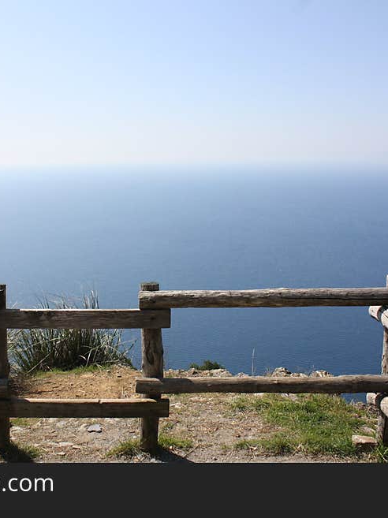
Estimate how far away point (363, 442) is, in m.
5.359
